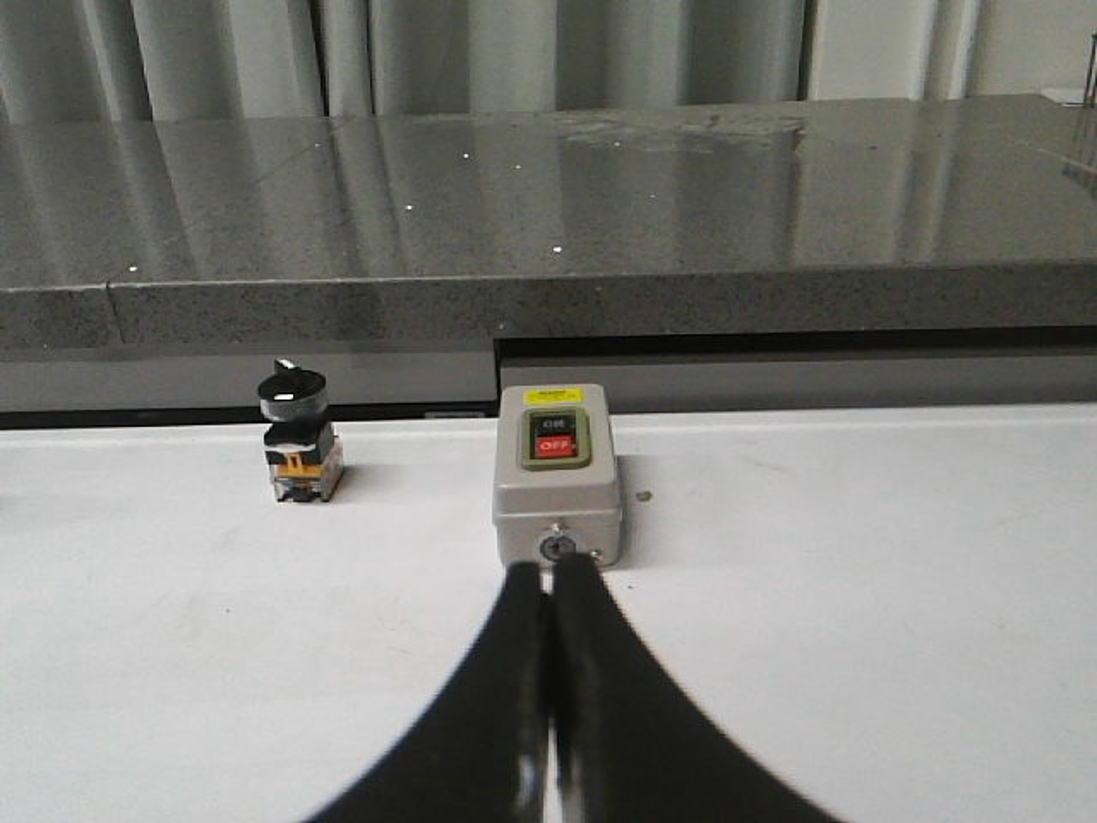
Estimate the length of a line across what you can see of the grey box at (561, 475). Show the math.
Actual size ~ 5.8 cm
Edge pixels: (494, 478), (620, 474)
Apparent size = sqrt((620 - 494)**2 + (478 - 474)**2) = 126 px
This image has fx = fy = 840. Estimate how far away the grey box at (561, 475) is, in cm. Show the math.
Depth = focal length * actual size / apparent size = 840 * 5.8 / 126 = 38.7 cm
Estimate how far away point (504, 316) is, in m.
0.51
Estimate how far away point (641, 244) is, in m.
0.55
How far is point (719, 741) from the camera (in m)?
0.07
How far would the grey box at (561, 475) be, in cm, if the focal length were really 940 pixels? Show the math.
Depth = focal length * actual size / apparent size = 940 * 5.8 / 126 = 43.3 cm
